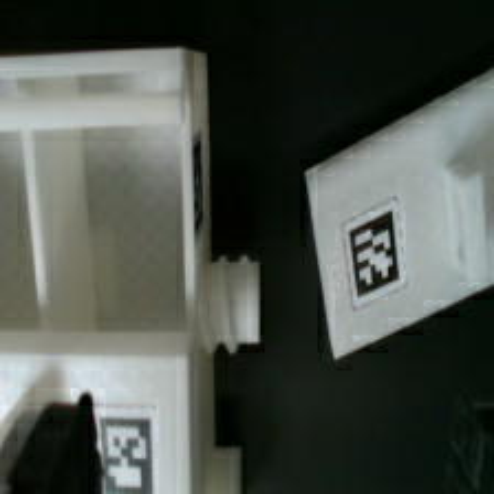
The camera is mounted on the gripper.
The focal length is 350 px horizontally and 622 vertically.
Prompt: How wide is the square tag at (x=373, y=241) where the fingers would close on it in inches? Use a full sentence.
Response: Side to side, the width of the square tag at (x=373, y=241) is about 1.0 inches.

Prompt: Compute the depth of the square tag at (x=373, y=241) in camera coordinates. I need it in inches. Use a full sentence.
Response: The square tag at (x=373, y=241) lies at roughly 6.6 inches from the camera.

